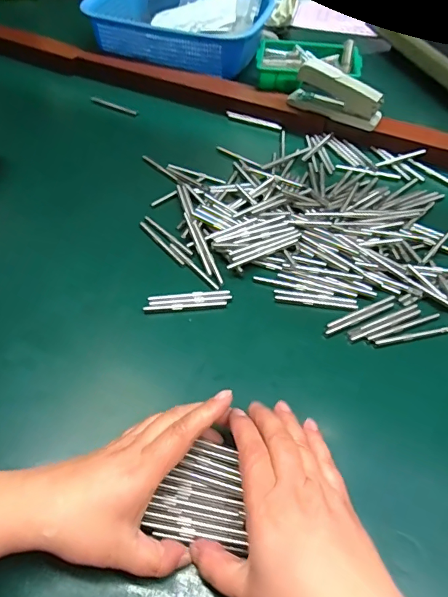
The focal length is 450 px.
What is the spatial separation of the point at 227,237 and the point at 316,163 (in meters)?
0.20

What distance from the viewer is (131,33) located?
28.45 inches

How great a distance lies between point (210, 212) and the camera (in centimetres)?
49.8

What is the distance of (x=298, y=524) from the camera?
248 mm

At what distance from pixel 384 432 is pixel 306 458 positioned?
13.9 cm

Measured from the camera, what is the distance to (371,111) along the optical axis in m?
0.60

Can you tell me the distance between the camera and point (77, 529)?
0.25 meters

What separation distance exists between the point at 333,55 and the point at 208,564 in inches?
28.37

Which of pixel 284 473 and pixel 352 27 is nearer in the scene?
pixel 284 473

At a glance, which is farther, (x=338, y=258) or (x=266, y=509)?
(x=338, y=258)

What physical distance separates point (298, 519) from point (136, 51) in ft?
2.42

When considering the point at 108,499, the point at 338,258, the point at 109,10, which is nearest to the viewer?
the point at 108,499

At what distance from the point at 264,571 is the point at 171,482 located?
0.302ft

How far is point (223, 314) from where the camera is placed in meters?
0.42

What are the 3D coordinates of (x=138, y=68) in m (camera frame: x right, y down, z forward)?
(-0.138, -0.370, 0.725)

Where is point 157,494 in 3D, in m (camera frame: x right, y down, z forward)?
(-0.046, 0.134, 0.299)

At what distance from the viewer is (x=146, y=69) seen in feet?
2.36

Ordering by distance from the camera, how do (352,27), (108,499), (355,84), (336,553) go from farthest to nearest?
(352,27) > (355,84) > (108,499) > (336,553)

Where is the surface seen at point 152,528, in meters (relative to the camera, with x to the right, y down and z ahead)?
(-0.047, 0.152, 0.288)

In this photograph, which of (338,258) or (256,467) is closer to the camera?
(256,467)

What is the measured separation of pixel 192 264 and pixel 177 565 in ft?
0.91

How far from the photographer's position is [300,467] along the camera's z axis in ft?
0.92

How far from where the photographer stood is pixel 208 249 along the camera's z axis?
46.8 cm
